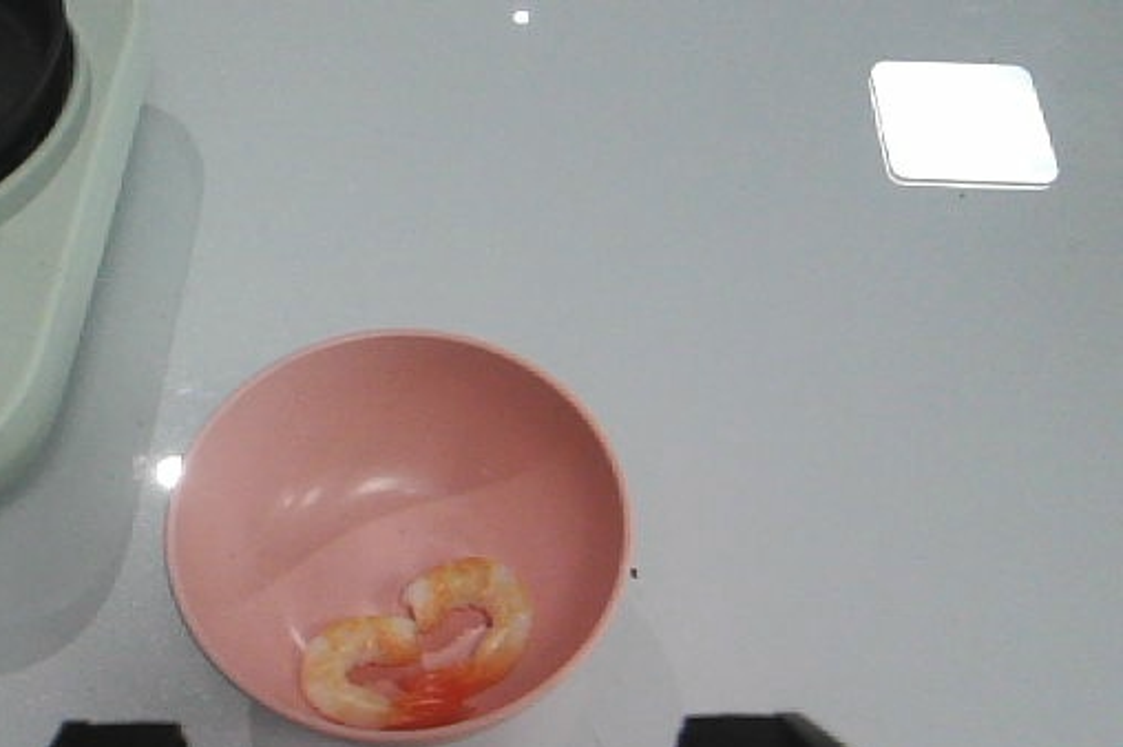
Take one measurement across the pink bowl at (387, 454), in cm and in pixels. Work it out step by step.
Actual size ≈ 13.2 cm
Edges: (166, 538), (628, 538)
Apparent size = 628 - 166 = 462 px
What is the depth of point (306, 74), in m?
0.495
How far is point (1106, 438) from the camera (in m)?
0.394
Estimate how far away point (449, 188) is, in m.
0.459
